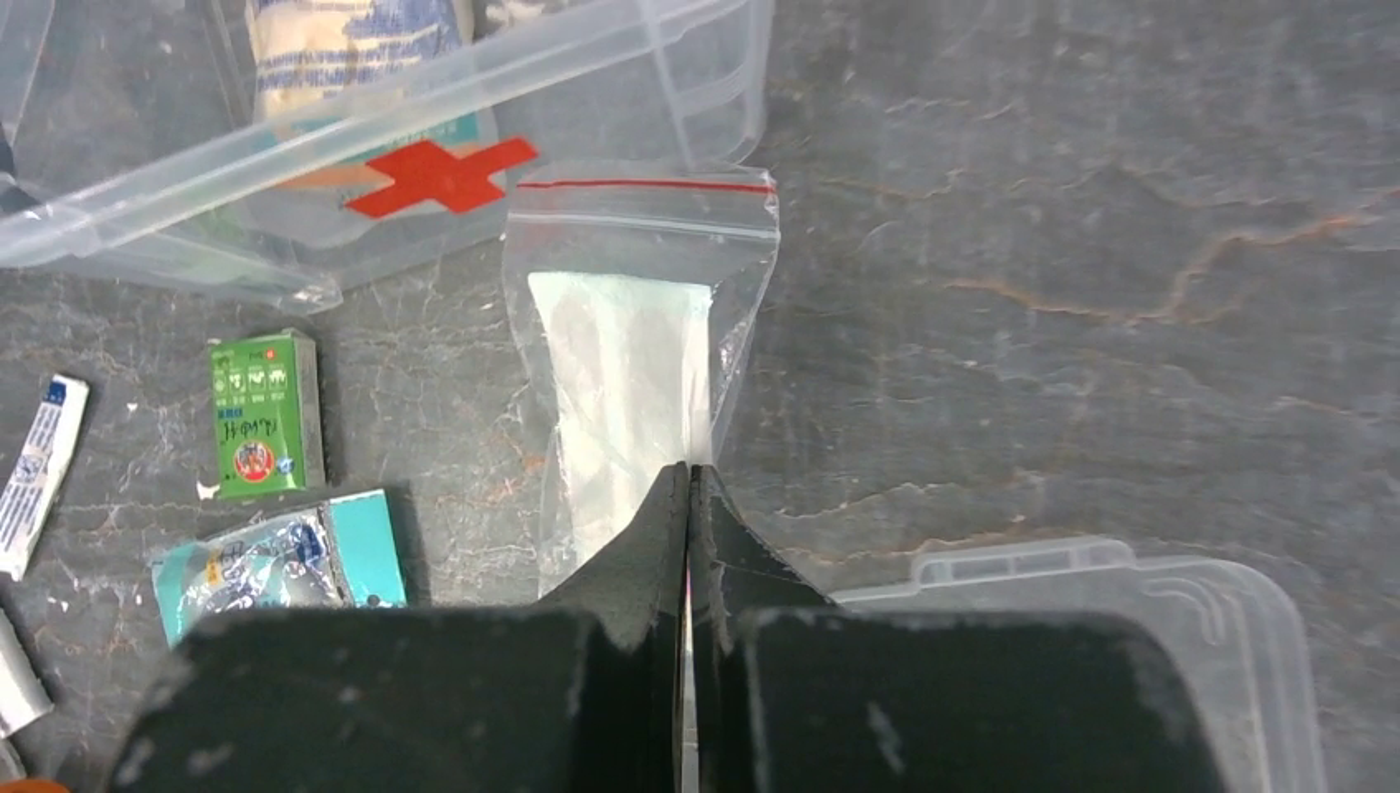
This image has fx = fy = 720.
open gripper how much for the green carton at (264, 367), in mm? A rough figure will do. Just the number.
35

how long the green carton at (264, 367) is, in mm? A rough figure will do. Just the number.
57

